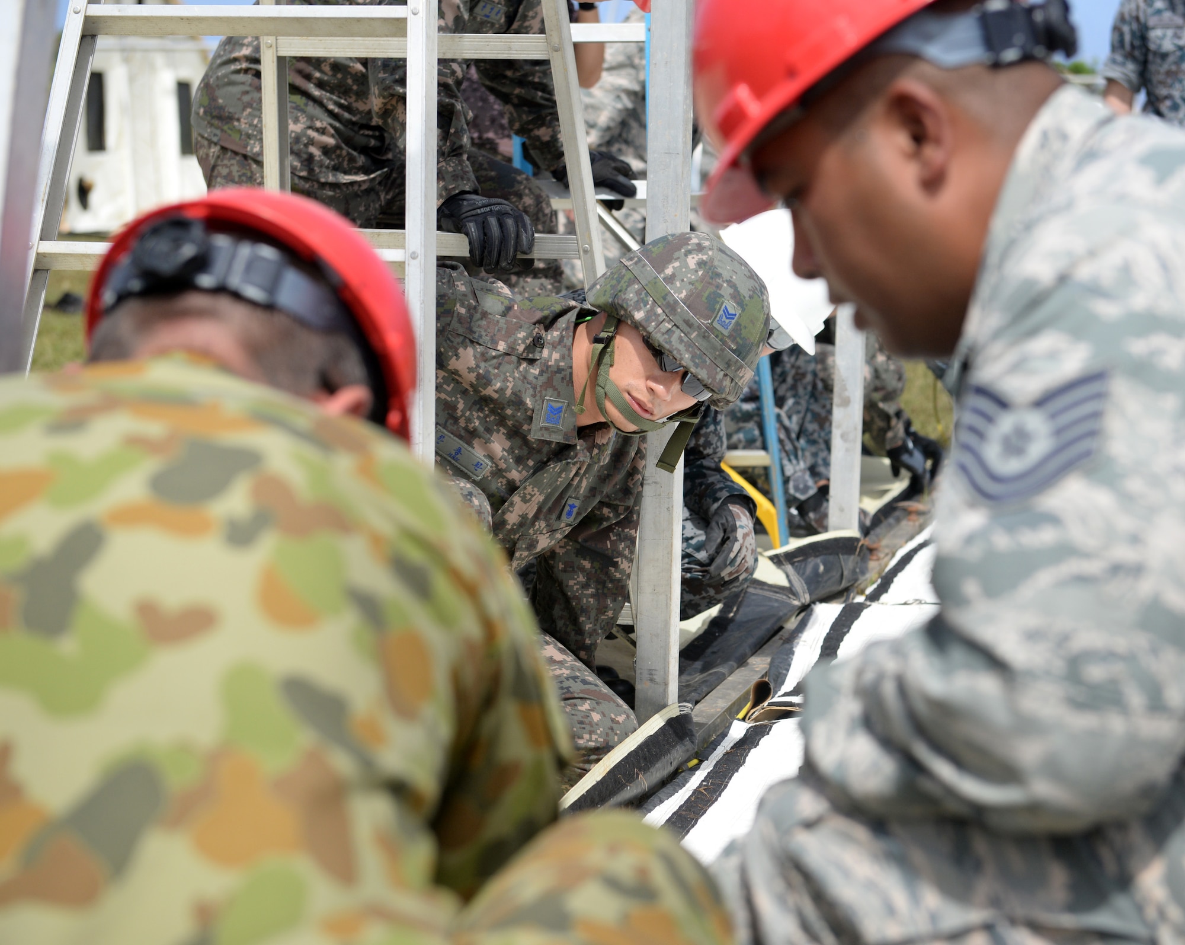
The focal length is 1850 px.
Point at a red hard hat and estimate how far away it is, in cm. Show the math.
Position in the image: (314, 249)
Opposite edges: (162, 206), (413, 334)
Apparent span = sqrt((413 - 162)**2 + (334 - 206)**2) = 282 px
True span ~ 23.5 cm
Depth = focal length * true span / apparent span = 1850 * 23.5 / 282 = 154.2 cm
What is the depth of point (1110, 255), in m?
1.403
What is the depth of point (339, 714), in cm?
132.9
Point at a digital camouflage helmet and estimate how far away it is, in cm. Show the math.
Position in the image: (682, 322)
Opposite edges: (659, 467), (701, 235)
Apparent span = sqrt((701 - 659)**2 + (467 - 235)**2) = 236 px
True span ~ 32.6 cm
Depth = focal length * true span / apparent span = 1850 * 32.6 / 236 = 255.6 cm
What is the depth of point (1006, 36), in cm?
147.8
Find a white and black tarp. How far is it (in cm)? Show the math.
Position in the image: (780, 742)
Opposite edges: (680, 837), (929, 529)
Apparent span = sqrt((929 - 680)**2 + (837 - 529)**2) = 396 px
True span ~ 56.5 cm
Depth = focal length * true span / apparent span = 1850 * 56.5 / 396 = 264.0 cm
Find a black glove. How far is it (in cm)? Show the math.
Position in the image: (490, 230)
Opposite edges: (447, 199), (533, 263)
Apparent span = sqrt((533 - 447)**2 + (263 - 199)**2) = 107 px
True span ~ 14.9 cm
Depth = focal length * true span / apparent span = 1850 * 14.9 / 107 = 257.6 cm
